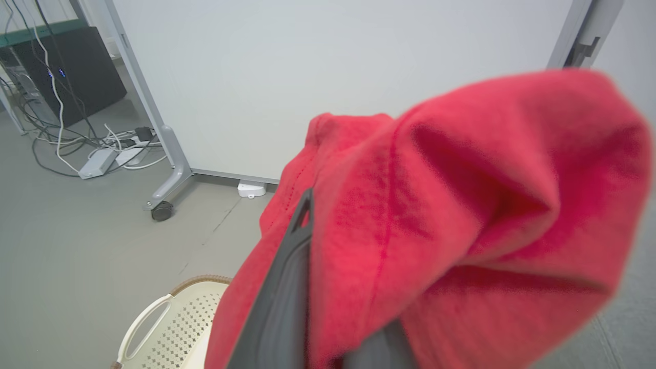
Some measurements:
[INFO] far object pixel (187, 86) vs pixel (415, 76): pixel (187, 86)
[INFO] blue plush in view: no
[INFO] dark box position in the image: (67, 72)
